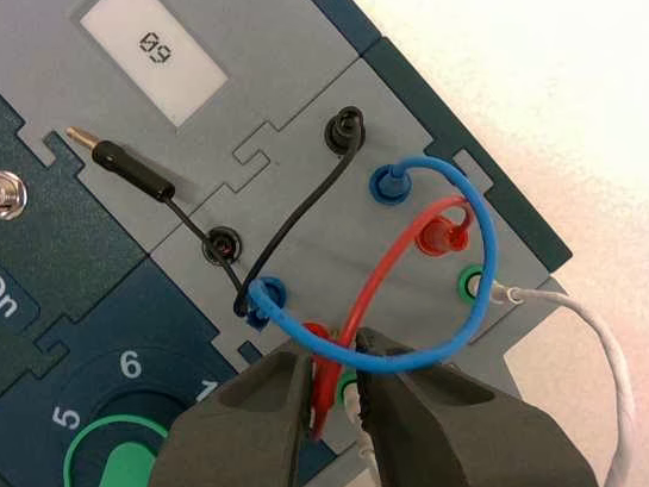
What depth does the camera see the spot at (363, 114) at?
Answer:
That's 17.4 centimeters.
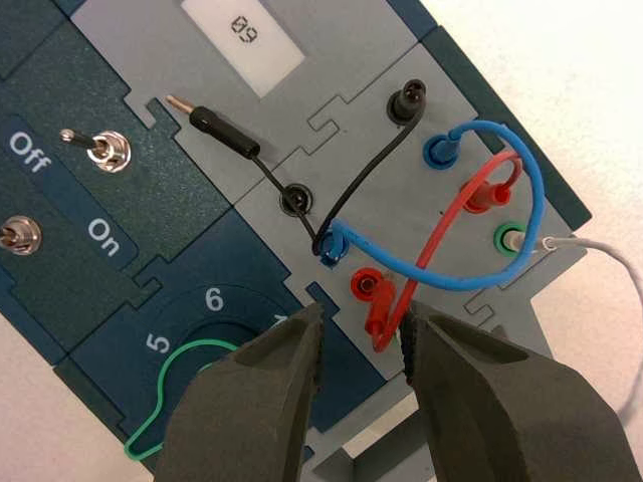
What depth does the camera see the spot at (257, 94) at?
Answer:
That's 17.3 centimeters.
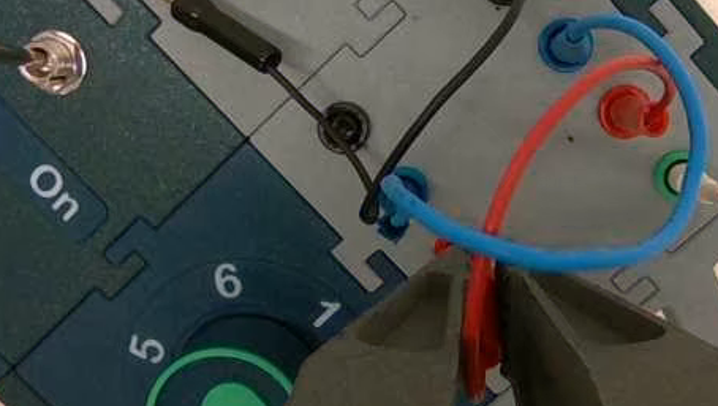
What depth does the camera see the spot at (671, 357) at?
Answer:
That's 8.2 centimeters.
